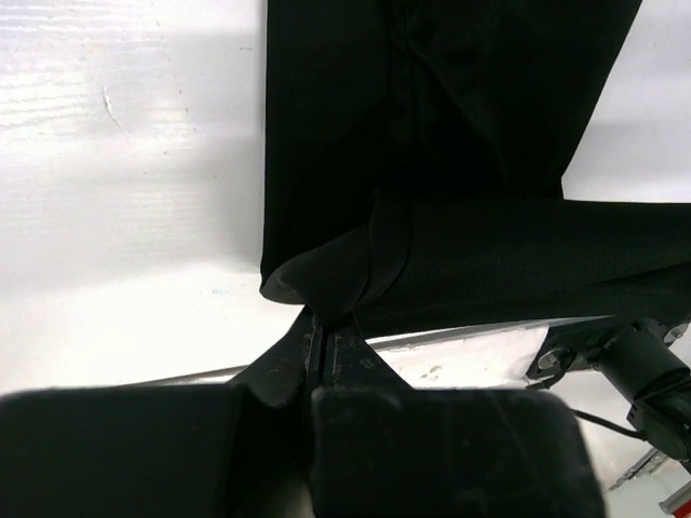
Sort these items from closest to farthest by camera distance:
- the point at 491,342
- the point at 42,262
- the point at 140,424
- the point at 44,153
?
1. the point at 140,424
2. the point at 44,153
3. the point at 42,262
4. the point at 491,342

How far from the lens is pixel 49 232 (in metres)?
0.208

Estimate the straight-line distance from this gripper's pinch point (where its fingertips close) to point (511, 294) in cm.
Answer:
7.6

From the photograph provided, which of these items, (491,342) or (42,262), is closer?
(42,262)

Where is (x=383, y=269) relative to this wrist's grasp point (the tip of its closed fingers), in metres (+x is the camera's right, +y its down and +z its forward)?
(0.018, -0.015, 0.001)

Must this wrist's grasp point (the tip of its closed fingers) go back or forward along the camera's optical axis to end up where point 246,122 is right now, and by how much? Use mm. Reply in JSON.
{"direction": "forward", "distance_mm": 54}

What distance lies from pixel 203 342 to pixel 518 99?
0.246 meters

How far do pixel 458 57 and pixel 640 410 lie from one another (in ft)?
1.157

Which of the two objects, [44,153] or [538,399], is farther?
[44,153]

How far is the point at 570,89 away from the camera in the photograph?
240mm

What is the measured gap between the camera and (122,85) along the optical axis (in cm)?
17.8

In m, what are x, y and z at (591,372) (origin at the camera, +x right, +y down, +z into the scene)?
(0.291, 0.129, 0.502)

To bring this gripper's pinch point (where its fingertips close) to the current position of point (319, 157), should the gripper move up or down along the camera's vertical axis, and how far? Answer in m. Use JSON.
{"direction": "up", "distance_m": 0.074}

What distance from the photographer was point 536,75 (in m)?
0.227

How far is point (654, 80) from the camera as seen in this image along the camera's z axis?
260 millimetres

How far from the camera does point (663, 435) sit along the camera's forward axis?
0.353 meters

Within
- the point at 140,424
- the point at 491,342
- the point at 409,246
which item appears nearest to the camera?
the point at 140,424

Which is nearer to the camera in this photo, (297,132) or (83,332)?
(297,132)

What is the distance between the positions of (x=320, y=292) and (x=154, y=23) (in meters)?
0.132

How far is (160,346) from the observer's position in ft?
0.904

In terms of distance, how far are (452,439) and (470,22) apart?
0.213 m

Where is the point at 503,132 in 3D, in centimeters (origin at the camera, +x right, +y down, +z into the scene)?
(9.0, -7.7, 24.4)

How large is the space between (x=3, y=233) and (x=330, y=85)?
0.173 meters

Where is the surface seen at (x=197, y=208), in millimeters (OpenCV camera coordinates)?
(-80, -30, 224)

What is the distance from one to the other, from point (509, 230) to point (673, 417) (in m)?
0.308

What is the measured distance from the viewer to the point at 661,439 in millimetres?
356

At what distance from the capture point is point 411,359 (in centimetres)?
37.4
